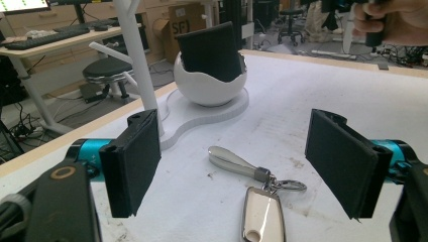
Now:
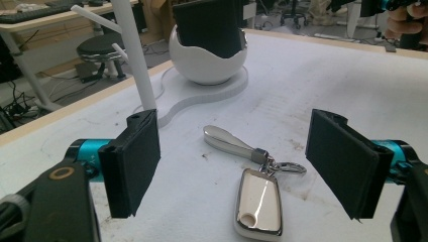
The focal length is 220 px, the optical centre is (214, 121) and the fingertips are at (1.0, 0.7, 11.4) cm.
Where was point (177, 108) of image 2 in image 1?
[182, 129]
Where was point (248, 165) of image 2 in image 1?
[251, 183]
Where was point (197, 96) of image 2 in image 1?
[201, 117]
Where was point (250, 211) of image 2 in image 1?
[255, 227]
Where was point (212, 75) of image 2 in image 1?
[214, 97]
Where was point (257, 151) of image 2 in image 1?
[260, 170]
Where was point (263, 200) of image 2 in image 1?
[267, 216]
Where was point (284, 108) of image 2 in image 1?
[283, 127]
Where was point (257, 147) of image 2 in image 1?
[260, 166]
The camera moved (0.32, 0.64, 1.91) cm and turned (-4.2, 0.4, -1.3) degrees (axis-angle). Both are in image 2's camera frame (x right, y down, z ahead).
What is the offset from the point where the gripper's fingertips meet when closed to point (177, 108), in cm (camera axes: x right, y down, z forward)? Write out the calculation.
Match in image 1: (182, 129)
Lens distortion: small
With the camera's turn undone = (182, 129) rotated by (4.2, -0.4, 1.3) degrees = (180, 112)
Parallax in y = 112 - 108 = 4 px, too small to triangulate
Depth by eye ≈ 34.6 cm
Right of the camera = (x - centre x) × depth / focal length = (177 - 214) × 34.6 / 220 = -5.8 cm
Down from the camera = (y - centre y) × depth / focal length = (108 - 121) × 34.6 / 220 = -2.0 cm
From the fingertips = (right, down, depth) - fingertips = (-5.8, -2.0, 34.6) - (1.0, 0.7, 11.4) = (-6.8, -2.7, 23.2) cm
Between the fingers? no
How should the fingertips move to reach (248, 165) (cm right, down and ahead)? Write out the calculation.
Match in image 1: (251, 183)
Lens distortion: small
With the camera's turn undone = (251, 183) rotated by (4.2, -0.4, 1.3) degrees = (248, 167)
Parallax in y = 167 - 165 = 2 px, too small to triangulate
Depth by eye ≈ 25.3 cm
Right of the camera = (x - centre x) × depth / focal length = (248 - 214) × 25.3 / 220 = 3.9 cm
Down from the camera = (y - centre y) × depth / focal length = (165 - 121) × 25.3 / 220 = 5.1 cm
From the fingertips = (right, down, depth) - fingertips = (3.9, 5.1, 25.3) - (1.0, 0.7, 11.4) = (2.9, 4.4, 13.9) cm
Between the fingers? no
